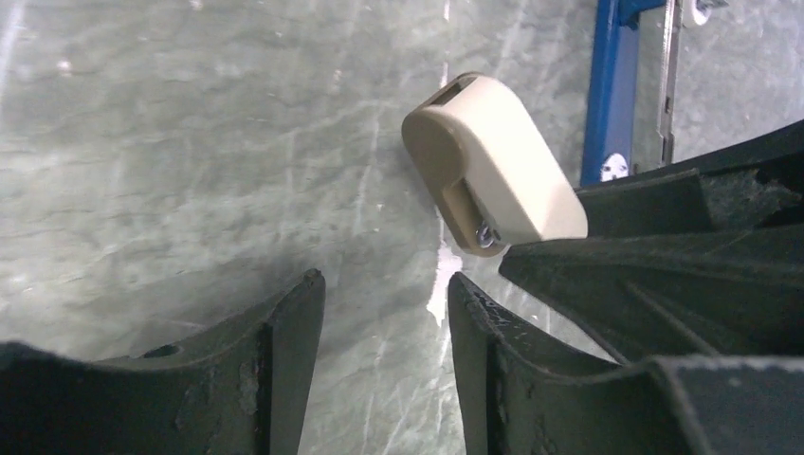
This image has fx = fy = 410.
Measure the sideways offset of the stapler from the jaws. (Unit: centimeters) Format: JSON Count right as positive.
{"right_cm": 3.6}

